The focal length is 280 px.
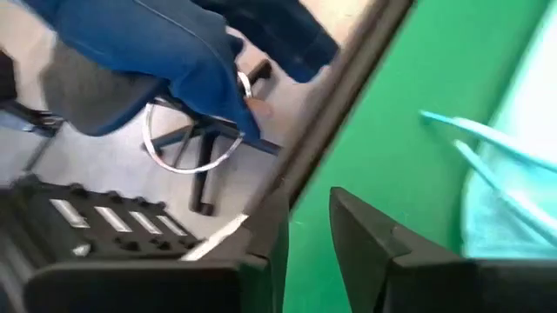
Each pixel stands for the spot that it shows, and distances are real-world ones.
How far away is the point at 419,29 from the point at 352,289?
151 millimetres

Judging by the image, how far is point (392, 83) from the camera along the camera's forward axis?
6.22 inches

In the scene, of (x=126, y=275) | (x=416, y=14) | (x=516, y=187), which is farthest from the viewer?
(x=416, y=14)

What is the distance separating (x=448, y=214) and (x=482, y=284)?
0.105 meters

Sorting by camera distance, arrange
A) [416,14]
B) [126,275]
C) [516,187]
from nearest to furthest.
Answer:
[126,275] → [516,187] → [416,14]

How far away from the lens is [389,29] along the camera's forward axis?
16.9cm

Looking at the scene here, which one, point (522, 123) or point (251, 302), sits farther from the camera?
point (522, 123)

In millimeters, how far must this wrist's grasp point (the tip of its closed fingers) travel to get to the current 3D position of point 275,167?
58

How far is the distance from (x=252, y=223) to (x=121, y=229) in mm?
212

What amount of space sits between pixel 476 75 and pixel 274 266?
14.5 cm

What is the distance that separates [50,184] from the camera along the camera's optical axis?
0.794 feet

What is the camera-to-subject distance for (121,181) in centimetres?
102.5

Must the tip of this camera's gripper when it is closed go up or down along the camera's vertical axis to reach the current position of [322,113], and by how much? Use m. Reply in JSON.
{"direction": "up", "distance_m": 0.044}

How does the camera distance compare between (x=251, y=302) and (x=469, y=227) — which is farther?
(x=469, y=227)

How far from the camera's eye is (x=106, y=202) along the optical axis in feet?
0.916

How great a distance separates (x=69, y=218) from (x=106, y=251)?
4.5cm

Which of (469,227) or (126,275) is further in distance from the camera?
(469,227)

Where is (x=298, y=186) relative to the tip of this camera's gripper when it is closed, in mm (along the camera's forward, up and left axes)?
(47, 2, -1)

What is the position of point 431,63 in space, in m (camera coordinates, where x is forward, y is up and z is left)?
(0.154, 0.051, -0.084)

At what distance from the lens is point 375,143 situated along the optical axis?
0.492 ft

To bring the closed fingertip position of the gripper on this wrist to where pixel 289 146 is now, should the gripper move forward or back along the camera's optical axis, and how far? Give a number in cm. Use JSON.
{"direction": "forward", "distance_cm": 5.6}

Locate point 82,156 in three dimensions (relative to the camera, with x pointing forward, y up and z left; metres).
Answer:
(1.123, 0.003, 0.782)

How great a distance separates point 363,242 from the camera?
0.074m

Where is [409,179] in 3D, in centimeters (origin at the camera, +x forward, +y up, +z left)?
(13.9, -1.1, -6.5)

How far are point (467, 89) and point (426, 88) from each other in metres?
0.019

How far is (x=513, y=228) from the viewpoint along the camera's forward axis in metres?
0.118

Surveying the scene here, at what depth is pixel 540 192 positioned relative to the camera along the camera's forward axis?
118mm
